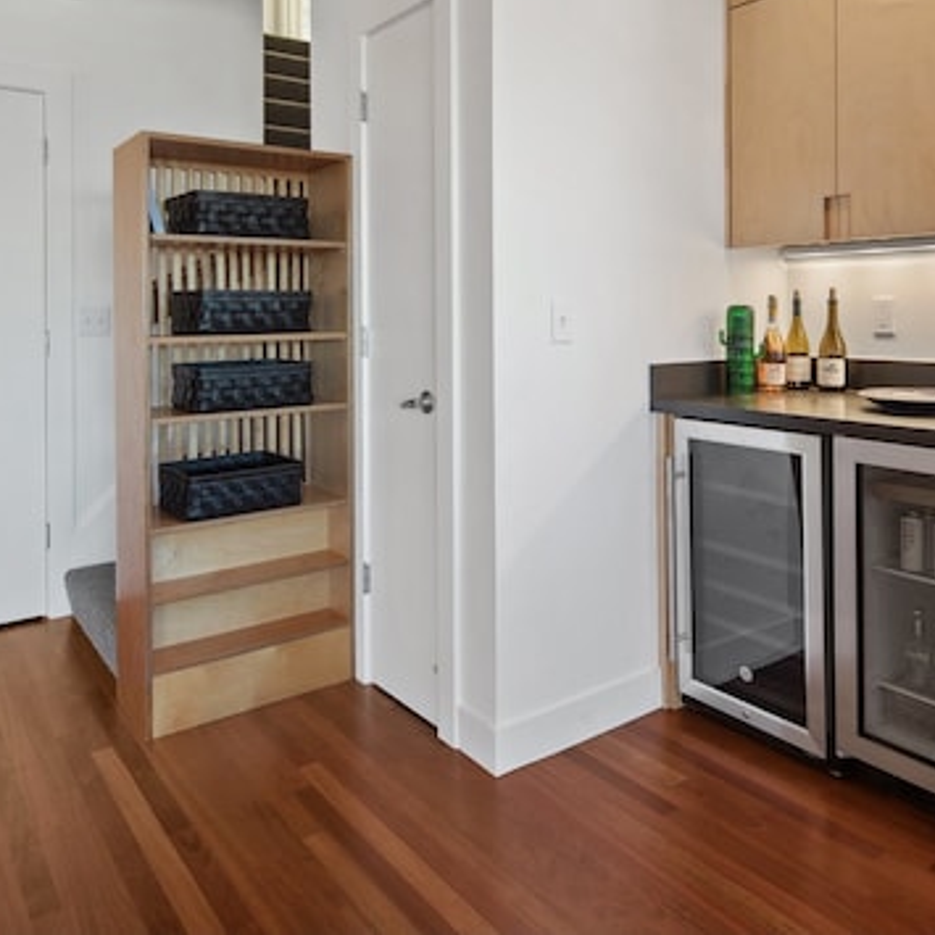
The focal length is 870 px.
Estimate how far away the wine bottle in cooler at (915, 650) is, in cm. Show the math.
Edges: (919, 610), (915, 690)
Physical size ≈ 19.1 cm
Size in the image = sqrt((919 - 915)^2 + (690 - 610)^2) = 80 px
Distance = focal length * physical size / size in the image = 870 * 19.1 / 80 = 207.7 cm
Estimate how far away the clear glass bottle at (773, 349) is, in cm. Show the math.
Edges: (771, 294), (771, 392)
Physical size ≈ 29.9 cm
Size in the image = 392 - 294 = 98 px
Distance = focal length * physical size / size in the image = 870 * 29.9 / 98 = 265.4 cm
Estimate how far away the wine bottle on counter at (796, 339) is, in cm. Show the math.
Edges: (795, 290), (799, 388)
Physical size ≈ 31.8 cm
Size in the image = sqrt((799 - 795)^2 + (388 - 290)^2) = 98 px
Distance = focal length * physical size / size in the image = 870 * 31.8 / 98 = 282.3 cm
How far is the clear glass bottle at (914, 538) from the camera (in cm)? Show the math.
Edges: (912, 509), (912, 573)
Physical size ≈ 15.0 cm
Size in the image = 573 - 509 = 64 px
Distance = focal length * physical size / size in the image = 870 * 15.0 / 64 = 203.9 cm
